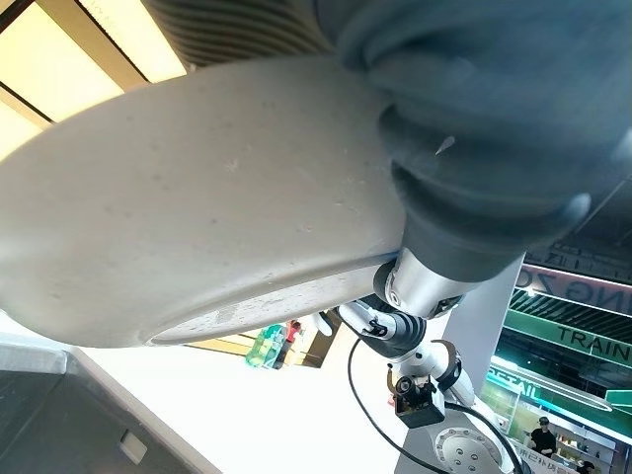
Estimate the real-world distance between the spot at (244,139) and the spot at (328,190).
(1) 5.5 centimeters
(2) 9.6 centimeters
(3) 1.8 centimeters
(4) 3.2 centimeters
4
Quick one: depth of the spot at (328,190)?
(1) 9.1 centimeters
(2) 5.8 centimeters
1
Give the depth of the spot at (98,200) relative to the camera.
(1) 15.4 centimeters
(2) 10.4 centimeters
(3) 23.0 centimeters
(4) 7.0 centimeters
4
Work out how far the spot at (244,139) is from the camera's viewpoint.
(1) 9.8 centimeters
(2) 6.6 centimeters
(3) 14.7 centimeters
2
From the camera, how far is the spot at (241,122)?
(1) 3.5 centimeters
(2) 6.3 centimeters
2
